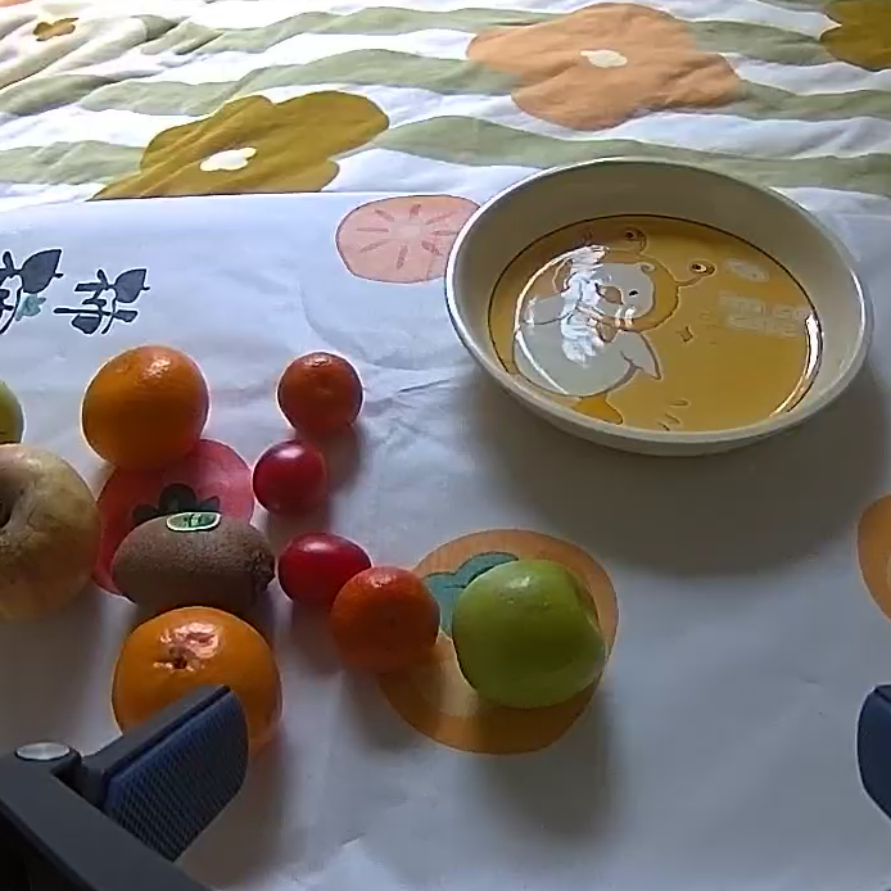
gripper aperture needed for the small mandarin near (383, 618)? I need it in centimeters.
About 4.0 cm
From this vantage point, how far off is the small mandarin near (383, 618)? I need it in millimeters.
About 335 mm
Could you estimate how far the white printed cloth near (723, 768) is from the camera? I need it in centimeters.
About 33.1 cm
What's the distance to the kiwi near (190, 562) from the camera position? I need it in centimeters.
About 33.6 cm
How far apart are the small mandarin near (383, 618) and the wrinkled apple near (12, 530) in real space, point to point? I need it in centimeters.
About 14.6 cm
